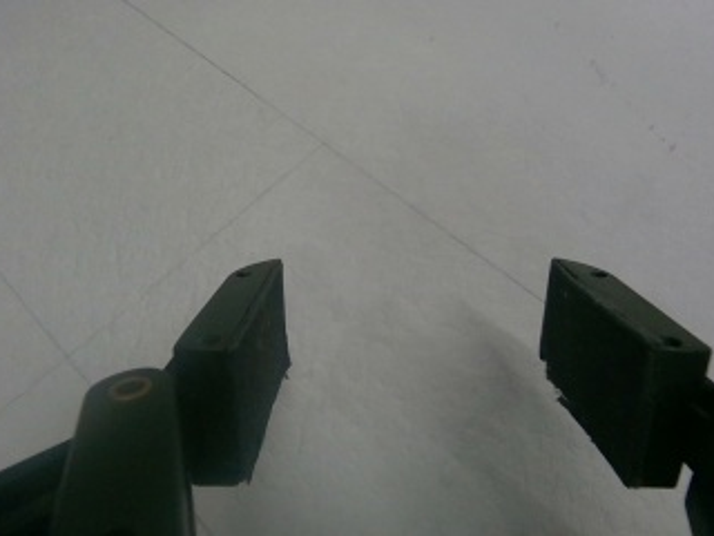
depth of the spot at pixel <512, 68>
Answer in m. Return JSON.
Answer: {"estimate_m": 0.168}
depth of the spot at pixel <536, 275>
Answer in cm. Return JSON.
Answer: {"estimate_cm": 13.3}
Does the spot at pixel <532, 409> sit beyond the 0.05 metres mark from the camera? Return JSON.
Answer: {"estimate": true}
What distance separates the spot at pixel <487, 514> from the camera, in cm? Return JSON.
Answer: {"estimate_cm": 10.7}
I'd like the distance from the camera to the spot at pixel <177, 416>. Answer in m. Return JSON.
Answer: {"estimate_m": 0.061}
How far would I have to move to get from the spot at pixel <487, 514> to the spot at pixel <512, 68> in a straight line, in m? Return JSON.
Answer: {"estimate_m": 0.142}
